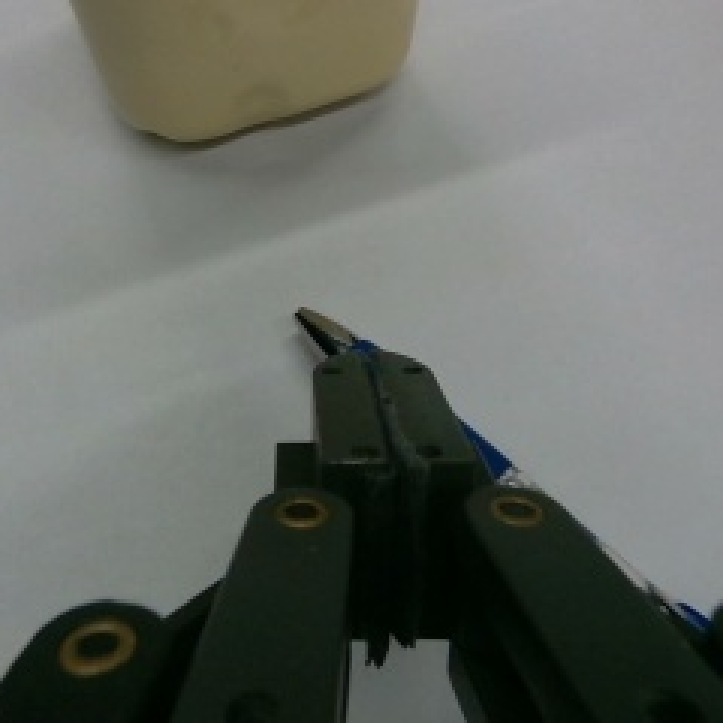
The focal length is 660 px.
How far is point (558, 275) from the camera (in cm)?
15.3
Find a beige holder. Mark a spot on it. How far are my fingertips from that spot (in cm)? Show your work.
Where the fingertips would meet: pixel (368, 405), depth ≈ 11.4 cm
Beige holder: pixel (218, 67), depth ≈ 14.7 cm
Ahead = object depth - fingertip depth = 14.7 - 11.4 = 3.3 cm
Right of the fingertips ≈ -3.1 cm
Down from the fingertips ≈ -7.4 cm
Total distance = √(ahead² + right² + down²) = √(3.3² + (-3.1)² + (-7.4)²) = 8.7 cm
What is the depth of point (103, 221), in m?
0.16
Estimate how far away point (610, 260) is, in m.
0.15
